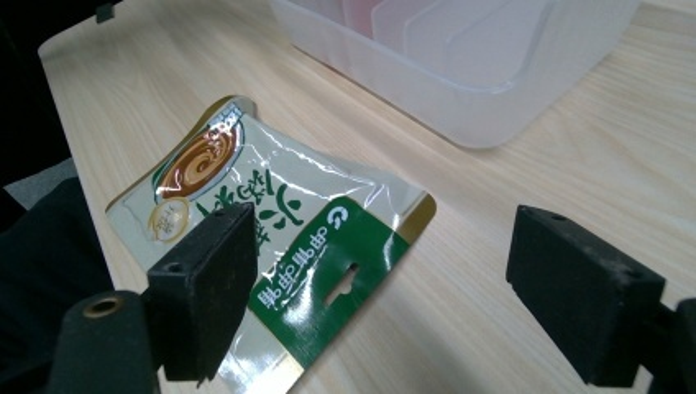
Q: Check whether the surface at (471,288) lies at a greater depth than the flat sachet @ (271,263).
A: no
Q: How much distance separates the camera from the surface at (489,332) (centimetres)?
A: 14.6 centimetres
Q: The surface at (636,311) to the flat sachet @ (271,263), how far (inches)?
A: 5.9 inches
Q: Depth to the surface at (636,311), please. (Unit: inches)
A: 2.5 inches
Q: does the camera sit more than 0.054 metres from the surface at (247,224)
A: yes
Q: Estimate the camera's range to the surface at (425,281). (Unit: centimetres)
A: 16.4 centimetres
